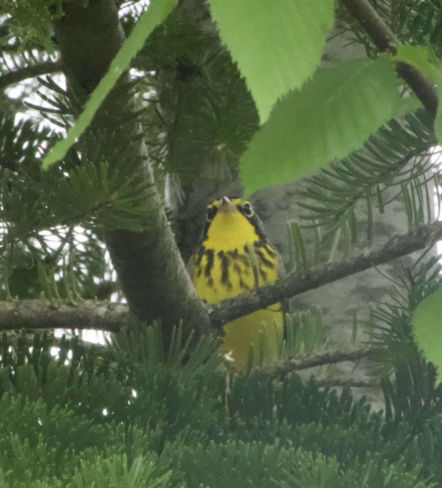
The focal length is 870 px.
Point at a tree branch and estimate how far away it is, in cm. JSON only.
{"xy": [318, 361], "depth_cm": 52.6}
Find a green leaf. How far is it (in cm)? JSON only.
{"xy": [323, 122], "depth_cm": 31.1}
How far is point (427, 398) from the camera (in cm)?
45.2
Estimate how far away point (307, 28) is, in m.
0.287
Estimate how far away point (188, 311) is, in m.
0.549
